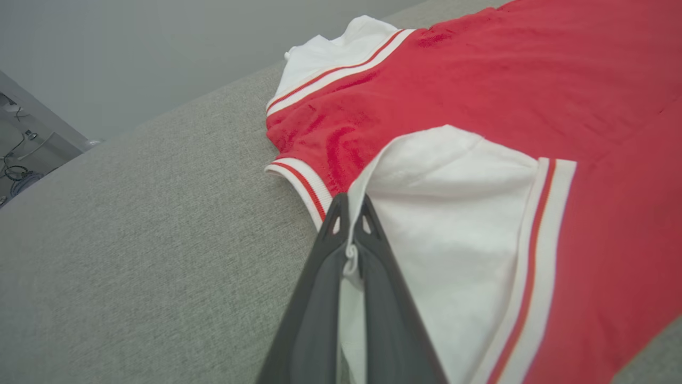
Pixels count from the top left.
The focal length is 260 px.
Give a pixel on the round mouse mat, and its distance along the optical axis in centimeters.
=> I don't see any round mouse mat in this image.
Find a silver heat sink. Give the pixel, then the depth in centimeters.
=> I can't see the silver heat sink here.
